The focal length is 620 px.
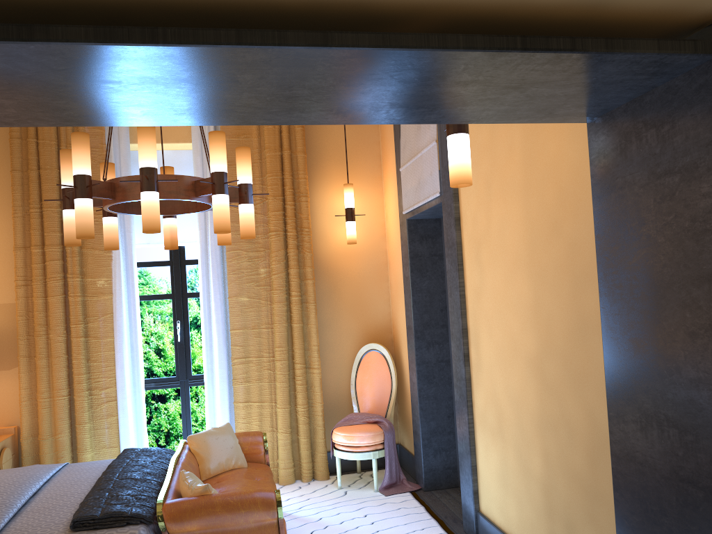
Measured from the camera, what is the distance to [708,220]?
157cm

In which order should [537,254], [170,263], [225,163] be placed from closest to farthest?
[537,254] → [225,163] → [170,263]

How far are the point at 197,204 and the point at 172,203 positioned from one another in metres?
0.17

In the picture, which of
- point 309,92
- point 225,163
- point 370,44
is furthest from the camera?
point 225,163

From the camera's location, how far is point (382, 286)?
5693 millimetres

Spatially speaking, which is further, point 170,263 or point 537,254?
point 170,263

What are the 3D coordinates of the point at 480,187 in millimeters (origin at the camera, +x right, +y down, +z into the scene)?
(713, -532, 3542)

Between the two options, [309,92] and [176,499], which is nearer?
[309,92]

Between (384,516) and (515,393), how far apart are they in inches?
65.9

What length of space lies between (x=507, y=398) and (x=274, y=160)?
9.89ft

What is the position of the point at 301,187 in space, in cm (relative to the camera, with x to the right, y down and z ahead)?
(-48, -81, 539)

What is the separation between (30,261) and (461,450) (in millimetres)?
3686

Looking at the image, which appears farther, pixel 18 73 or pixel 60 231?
pixel 60 231

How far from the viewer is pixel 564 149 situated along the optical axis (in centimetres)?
264

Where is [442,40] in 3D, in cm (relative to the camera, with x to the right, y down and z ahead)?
(19, -53, 137)

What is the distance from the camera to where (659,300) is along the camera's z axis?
5.80ft

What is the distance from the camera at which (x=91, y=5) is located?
49.2 inches

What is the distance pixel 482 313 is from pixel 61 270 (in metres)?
3.42

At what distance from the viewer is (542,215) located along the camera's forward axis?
112 inches

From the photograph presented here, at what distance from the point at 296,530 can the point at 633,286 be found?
3115 millimetres

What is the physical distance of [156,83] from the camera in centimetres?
146

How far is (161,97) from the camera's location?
156 cm

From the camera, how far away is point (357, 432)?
491 cm
